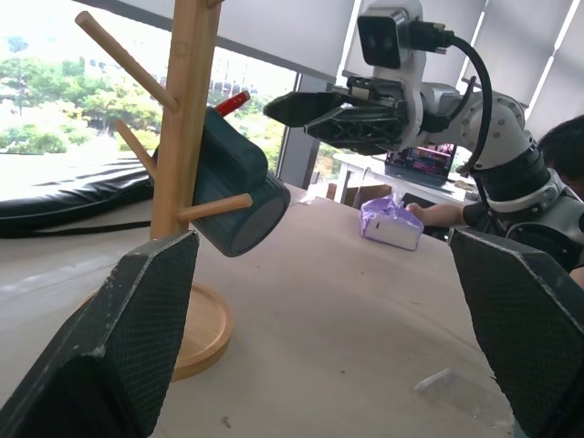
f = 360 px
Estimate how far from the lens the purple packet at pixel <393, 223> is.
24.4 inches
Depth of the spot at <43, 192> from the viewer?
16.7 inches
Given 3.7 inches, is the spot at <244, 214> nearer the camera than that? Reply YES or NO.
NO
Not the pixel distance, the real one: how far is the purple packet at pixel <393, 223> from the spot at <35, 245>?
20.0 inches
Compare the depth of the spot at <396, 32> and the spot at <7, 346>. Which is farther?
the spot at <396, 32>
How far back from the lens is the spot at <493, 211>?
15.4 inches
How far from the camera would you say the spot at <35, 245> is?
14.7 inches
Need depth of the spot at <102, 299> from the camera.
2.5 inches
